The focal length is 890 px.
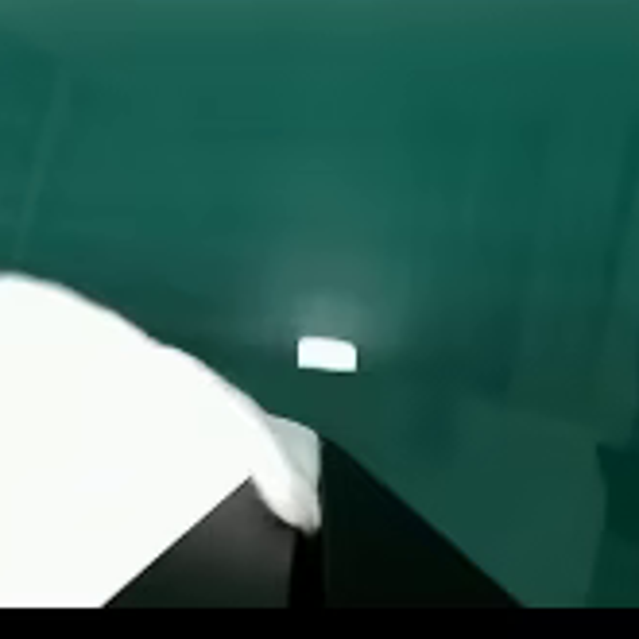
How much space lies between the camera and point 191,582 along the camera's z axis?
10.8cm

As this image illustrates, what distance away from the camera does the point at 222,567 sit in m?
0.11

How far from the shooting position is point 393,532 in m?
0.13

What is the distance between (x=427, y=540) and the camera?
122mm

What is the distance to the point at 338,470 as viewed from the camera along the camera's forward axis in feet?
0.49

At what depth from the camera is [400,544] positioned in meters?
0.12

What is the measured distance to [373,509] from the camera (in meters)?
0.14

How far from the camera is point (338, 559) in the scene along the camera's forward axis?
126 millimetres

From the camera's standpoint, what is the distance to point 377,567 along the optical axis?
11.6cm
